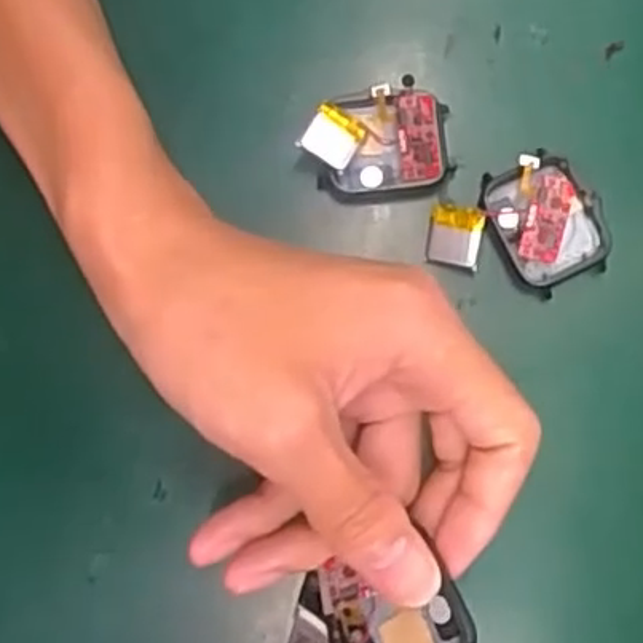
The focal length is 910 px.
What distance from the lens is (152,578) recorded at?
324mm

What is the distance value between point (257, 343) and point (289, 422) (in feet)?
0.072

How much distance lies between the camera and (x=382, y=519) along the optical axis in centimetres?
26.2

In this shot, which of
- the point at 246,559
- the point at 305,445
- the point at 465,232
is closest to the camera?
the point at 305,445

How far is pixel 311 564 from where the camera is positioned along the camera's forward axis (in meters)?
0.283

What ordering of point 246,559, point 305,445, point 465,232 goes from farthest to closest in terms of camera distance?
point 465,232 > point 246,559 > point 305,445

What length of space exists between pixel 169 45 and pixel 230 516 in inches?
6.73

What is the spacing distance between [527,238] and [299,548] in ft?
0.411

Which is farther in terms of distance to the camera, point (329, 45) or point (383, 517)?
point (329, 45)

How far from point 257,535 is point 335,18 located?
0.187 metres

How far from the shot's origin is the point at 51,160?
0.270 m

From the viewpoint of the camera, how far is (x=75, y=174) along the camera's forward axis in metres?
0.263

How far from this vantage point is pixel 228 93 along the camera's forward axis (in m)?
0.335

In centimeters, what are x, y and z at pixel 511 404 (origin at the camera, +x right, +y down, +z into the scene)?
(5.4, 2.3, 26.2)

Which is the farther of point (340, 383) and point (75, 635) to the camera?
point (75, 635)

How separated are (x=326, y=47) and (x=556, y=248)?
4.53 inches

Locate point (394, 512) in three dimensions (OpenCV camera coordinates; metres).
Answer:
(0.021, 0.052, 0.266)

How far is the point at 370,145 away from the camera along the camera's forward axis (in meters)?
0.327

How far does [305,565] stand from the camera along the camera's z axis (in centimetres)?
28.3

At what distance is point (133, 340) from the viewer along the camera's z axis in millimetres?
260

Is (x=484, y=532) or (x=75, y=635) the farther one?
(x=75, y=635)

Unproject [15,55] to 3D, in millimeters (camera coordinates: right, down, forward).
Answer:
(-91, -80, 275)

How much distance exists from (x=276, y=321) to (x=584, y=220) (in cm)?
13.2
